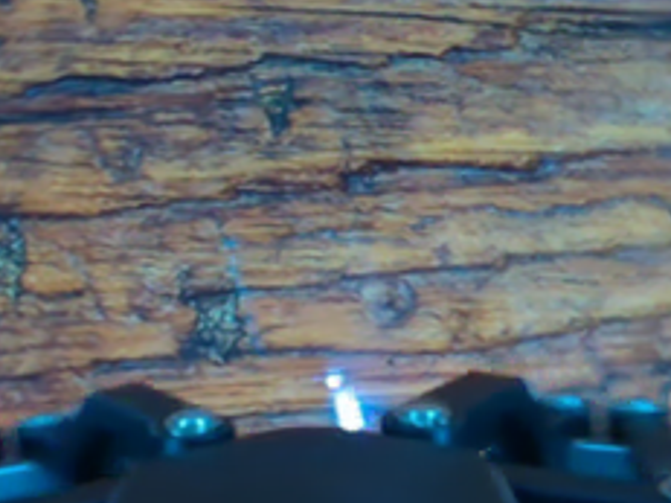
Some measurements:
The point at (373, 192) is 0 cm above the table.
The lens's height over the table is 44 cm.
